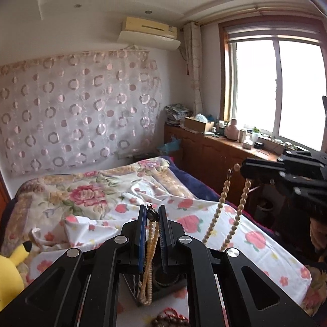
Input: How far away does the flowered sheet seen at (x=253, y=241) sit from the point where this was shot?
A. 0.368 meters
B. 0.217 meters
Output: A.
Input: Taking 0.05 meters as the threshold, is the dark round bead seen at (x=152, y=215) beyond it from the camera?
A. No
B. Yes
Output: B.
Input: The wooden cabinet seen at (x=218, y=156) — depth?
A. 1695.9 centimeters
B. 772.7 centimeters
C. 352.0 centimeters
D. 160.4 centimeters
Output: D.
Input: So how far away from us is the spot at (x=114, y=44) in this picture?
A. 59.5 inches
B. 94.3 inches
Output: A.
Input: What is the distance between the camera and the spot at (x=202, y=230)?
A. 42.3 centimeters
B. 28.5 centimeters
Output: A.
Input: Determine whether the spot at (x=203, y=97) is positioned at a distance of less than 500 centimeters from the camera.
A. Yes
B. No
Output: A.
